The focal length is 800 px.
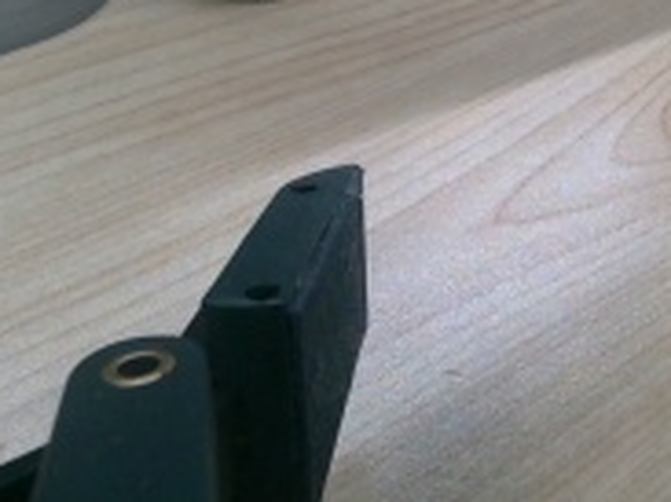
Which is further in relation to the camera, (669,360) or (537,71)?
(537,71)

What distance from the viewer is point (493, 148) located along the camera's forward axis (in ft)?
0.520

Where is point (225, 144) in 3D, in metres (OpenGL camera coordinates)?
(-0.020, 0.021, -0.158)

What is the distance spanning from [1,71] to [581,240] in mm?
119

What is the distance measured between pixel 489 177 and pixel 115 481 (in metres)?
0.110

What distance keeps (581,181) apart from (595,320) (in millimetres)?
32

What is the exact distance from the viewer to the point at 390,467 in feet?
0.399

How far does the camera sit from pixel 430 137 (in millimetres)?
160

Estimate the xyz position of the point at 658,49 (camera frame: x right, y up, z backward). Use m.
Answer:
(0.077, 0.048, -0.178)

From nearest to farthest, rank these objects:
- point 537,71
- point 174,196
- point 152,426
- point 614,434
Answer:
point 152,426 < point 614,434 < point 174,196 < point 537,71

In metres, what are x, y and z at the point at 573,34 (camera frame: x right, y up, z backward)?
(0.057, 0.051, -0.180)

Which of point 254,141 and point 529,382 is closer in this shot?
point 529,382

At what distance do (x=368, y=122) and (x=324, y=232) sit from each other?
8.2 cm

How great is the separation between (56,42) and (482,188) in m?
0.093

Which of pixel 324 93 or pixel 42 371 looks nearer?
pixel 42 371

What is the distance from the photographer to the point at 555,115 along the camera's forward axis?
0.164 meters

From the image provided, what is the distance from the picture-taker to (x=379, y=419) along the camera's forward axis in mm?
126

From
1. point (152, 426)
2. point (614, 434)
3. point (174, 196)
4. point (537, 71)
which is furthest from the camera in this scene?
point (537, 71)

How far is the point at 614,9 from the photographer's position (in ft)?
0.609

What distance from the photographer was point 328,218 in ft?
0.285

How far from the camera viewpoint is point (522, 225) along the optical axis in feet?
0.484

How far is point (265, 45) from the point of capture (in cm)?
17.4

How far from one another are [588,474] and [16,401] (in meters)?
0.086
